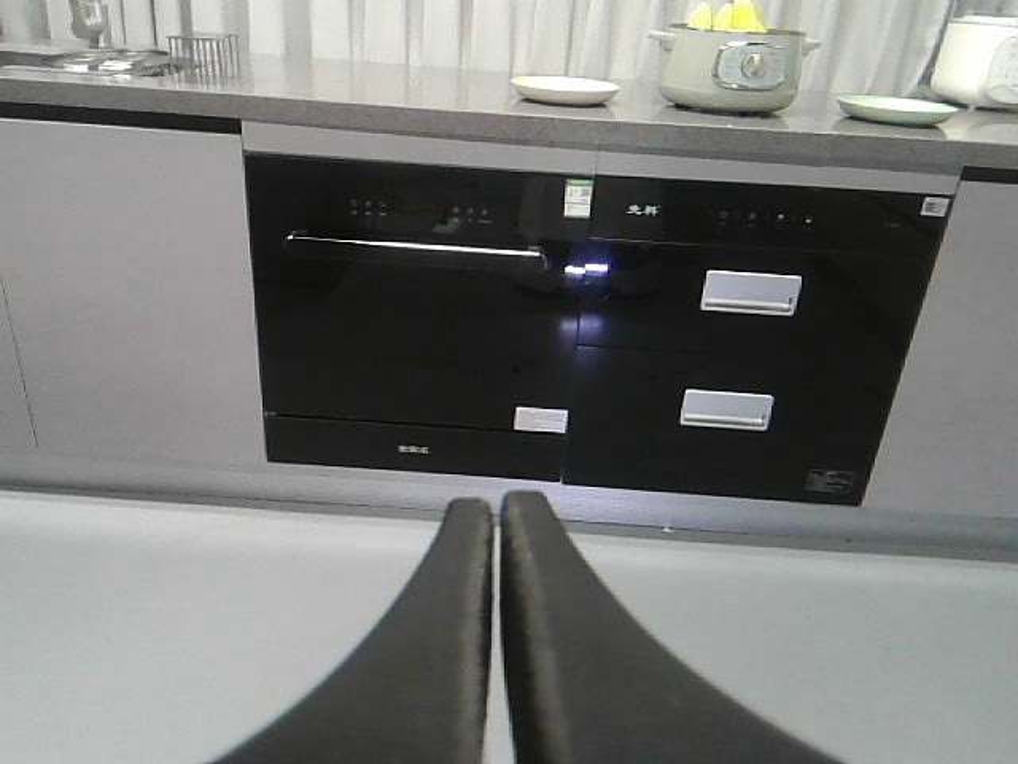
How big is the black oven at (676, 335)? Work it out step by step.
Physical size ~ 115.4 cm
Edges: (256, 309), (906, 350)
Size in the image = sqrt((906 - 256)**2 + (350 - 309)**2) = 651 px
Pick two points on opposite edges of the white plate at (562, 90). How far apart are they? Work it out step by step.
Physical size ~ 17.8 cm
Edges: (516, 90), (617, 90)
Size in the image = 617 - 516 = 101 px
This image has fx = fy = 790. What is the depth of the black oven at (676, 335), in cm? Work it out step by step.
Depth = focal length * physical size / size in the image = 790 * 115.4 / 651 = 140.0 cm
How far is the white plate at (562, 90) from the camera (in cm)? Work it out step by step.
Depth = focal length * physical size / size in the image = 790 * 17.8 / 101 = 139.2 cm
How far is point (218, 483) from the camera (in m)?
1.60
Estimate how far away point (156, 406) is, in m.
1.52
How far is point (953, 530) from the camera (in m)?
1.57
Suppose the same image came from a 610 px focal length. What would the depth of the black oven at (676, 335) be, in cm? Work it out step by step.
Depth = focal length * physical size / size in the image = 610 * 115.4 / 651 = 108.1 cm
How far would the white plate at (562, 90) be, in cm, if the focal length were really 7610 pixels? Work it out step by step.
Depth = focal length * physical size / size in the image = 7610 * 17.8 / 101 = 1341.2 cm
